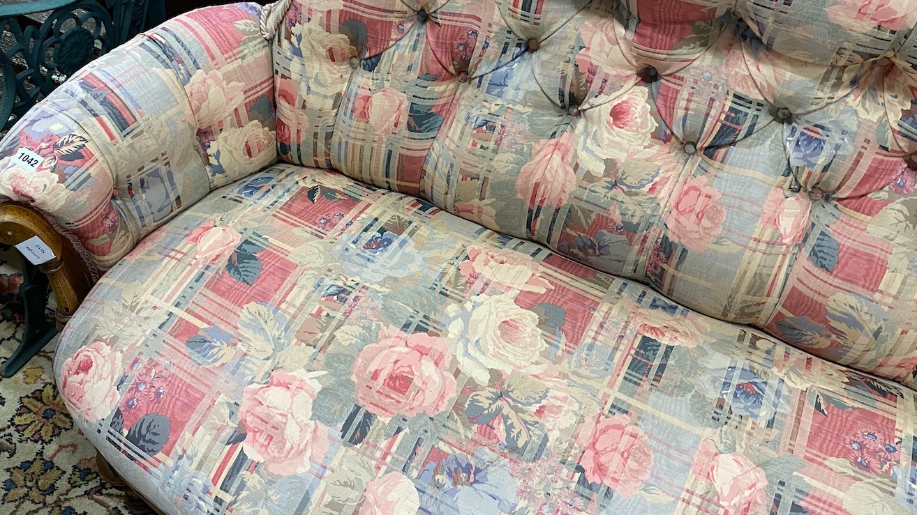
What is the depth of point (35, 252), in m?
0.973
